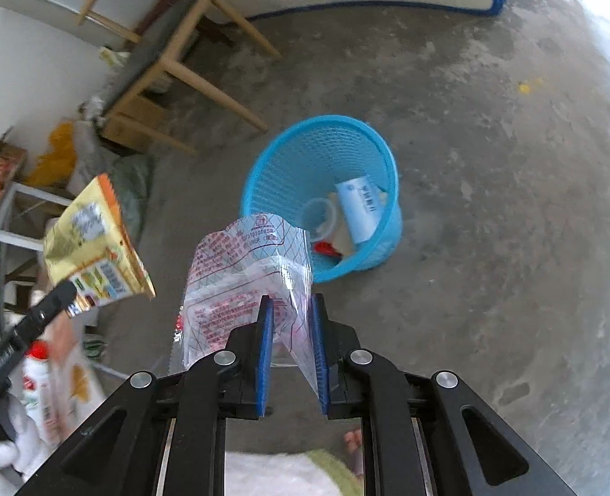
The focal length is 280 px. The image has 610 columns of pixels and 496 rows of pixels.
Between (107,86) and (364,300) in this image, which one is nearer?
(364,300)

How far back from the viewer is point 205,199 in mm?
844

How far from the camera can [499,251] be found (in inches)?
16.46

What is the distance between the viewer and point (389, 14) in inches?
23.82

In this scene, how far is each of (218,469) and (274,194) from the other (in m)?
0.434

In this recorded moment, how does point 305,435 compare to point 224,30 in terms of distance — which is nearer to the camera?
point 305,435

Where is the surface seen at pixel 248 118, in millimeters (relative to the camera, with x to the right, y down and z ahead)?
(-150, -342, 672)

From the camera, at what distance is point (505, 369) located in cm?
37.4

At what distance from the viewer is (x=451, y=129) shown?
491 millimetres

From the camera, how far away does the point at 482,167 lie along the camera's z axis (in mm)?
450

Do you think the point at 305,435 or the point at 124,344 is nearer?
the point at 305,435

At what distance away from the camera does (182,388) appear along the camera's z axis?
0.204 feet

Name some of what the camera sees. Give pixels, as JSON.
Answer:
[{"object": "clear plastic bag", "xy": [239, 284]}]

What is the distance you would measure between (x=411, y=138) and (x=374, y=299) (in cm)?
34.5

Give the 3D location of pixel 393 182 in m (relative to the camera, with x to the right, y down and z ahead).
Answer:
(0.111, -0.081, 0.328)

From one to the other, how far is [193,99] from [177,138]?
0.702 feet

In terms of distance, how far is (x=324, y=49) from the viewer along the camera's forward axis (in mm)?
710

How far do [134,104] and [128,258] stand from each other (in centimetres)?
138.9
